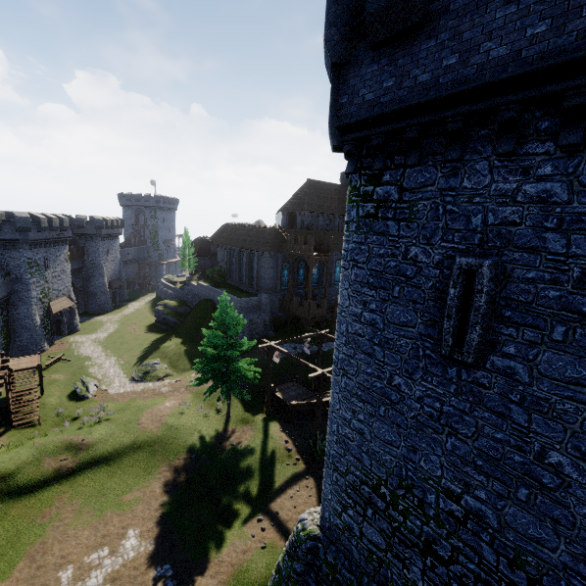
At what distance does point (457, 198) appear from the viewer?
718cm

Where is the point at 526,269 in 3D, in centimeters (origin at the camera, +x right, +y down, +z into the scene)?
(465, -46, 630)

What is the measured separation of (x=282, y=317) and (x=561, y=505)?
39.5 metres

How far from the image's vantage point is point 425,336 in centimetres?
808

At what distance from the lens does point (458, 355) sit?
7.26 meters

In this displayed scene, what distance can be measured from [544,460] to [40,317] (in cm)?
5046

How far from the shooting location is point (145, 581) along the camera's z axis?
49.3 feet

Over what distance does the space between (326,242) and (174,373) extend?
80.2 feet

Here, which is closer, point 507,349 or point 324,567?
point 507,349

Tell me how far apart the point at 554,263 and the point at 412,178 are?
11.9 ft

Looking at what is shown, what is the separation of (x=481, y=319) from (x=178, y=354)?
39.0 metres

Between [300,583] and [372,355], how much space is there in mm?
9822

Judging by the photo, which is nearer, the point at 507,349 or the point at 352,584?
the point at 507,349

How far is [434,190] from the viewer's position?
7.56 m

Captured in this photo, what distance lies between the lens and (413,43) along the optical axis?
7.14 m

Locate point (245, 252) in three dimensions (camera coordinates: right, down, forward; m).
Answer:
(-7.05, -6.01, 46.05)

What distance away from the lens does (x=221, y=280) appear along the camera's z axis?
173 feet

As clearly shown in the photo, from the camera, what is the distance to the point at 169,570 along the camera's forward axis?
1553 cm

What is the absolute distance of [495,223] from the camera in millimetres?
6641

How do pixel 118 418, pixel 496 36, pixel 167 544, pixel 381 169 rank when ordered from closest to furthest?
pixel 496 36, pixel 381 169, pixel 167 544, pixel 118 418

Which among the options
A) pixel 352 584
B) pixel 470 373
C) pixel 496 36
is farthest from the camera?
pixel 352 584

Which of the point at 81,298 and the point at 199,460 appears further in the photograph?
the point at 81,298

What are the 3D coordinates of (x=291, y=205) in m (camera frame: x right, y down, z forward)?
(-0.29, -14.55, 51.79)
